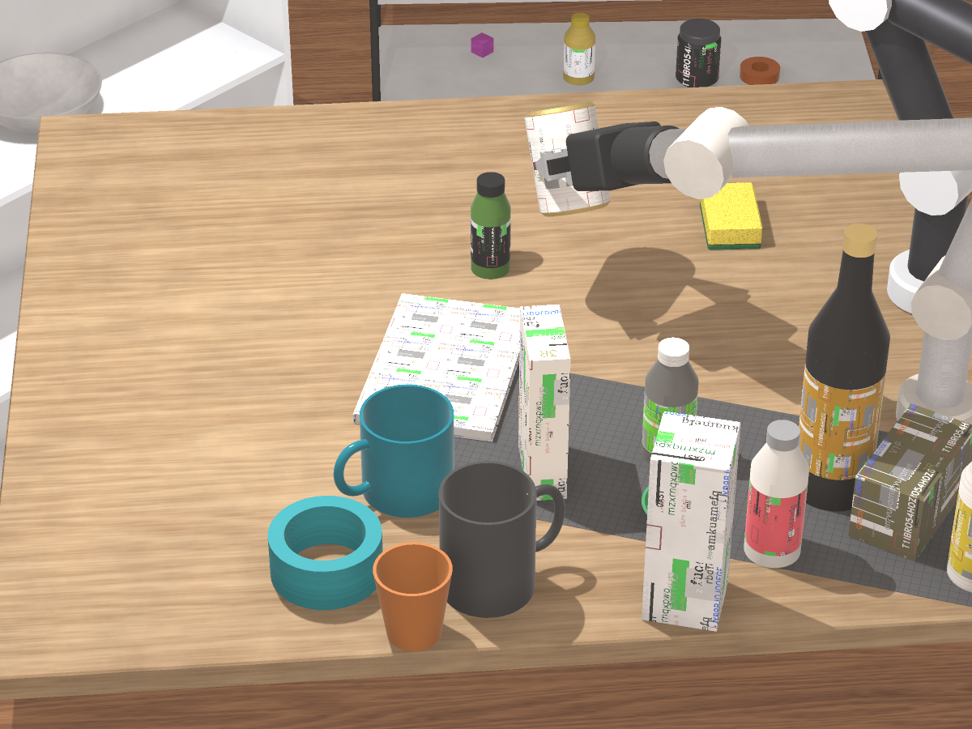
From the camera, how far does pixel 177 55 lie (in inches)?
126.86

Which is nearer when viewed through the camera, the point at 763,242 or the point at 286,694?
the point at 763,242

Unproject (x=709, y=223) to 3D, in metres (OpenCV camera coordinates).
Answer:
(0.246, -0.155, 2.736)

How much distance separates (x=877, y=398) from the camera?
2.330 m

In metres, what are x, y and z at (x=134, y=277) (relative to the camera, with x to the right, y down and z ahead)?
(-0.383, -0.095, 2.704)

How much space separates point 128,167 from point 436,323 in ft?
1.586

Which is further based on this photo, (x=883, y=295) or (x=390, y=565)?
(x=883, y=295)

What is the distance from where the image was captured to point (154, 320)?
2.642 meters

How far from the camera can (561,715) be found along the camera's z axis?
10.052 feet

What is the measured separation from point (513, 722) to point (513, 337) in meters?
0.655

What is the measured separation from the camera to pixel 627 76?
4.245 meters

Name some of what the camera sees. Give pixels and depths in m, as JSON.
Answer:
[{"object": "mug", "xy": [492, 536], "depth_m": 2.220}]

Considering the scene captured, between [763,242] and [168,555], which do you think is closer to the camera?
[168,555]

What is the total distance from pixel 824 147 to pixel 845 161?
0.076 ft

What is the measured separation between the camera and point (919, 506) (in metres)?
2.301

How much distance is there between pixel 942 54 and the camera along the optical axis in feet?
14.192

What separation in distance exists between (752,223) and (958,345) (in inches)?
15.05

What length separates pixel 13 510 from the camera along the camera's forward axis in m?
2.398
